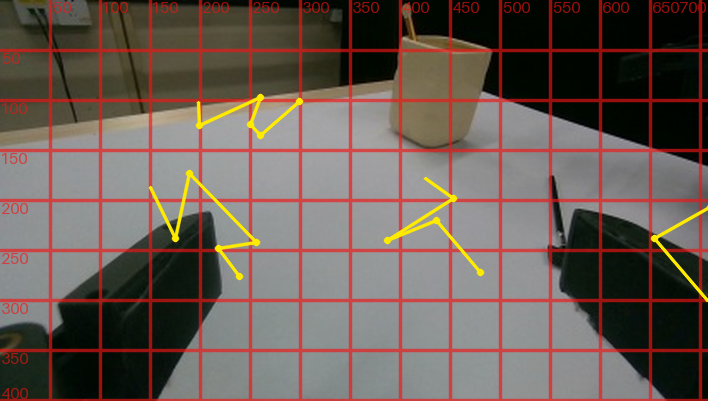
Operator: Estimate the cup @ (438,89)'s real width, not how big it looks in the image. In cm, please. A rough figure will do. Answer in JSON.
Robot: {"estimate_cm": 10}
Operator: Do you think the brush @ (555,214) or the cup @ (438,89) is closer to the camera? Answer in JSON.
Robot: {"estimate": "brush"}
